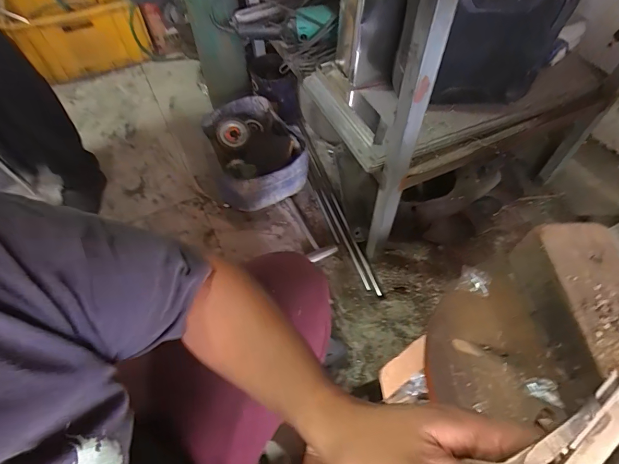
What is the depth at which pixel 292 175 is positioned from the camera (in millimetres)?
1115

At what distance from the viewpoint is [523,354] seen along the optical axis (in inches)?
16.59

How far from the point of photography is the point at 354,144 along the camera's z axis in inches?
33.92

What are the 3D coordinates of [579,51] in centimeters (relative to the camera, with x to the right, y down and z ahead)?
(78.1, -52.3, 106.3)

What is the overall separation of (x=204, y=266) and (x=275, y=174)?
2.366 ft

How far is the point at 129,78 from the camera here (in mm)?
1641

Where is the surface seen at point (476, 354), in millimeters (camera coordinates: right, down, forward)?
(194, 143, 427)

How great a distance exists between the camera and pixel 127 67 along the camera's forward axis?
1.685 m

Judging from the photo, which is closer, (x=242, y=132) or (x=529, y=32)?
(x=529, y=32)

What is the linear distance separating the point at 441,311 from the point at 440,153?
0.496m

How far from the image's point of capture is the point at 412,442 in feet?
0.711

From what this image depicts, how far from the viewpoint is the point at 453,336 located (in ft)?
1.440

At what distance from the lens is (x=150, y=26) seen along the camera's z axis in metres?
1.641

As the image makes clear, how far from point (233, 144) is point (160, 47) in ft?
2.902

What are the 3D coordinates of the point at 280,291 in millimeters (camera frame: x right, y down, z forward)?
(-36, 74, 456)

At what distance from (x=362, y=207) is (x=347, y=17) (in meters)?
0.507

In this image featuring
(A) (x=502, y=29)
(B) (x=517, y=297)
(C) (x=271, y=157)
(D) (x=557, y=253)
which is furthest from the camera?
(C) (x=271, y=157)

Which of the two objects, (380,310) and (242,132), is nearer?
(380,310)

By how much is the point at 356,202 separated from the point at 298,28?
51.8 centimetres

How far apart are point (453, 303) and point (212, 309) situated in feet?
0.958

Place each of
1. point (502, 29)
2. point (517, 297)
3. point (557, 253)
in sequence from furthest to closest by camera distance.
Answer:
point (502, 29), point (517, 297), point (557, 253)

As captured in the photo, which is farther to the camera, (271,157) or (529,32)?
(271,157)

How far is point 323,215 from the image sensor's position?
1216 millimetres
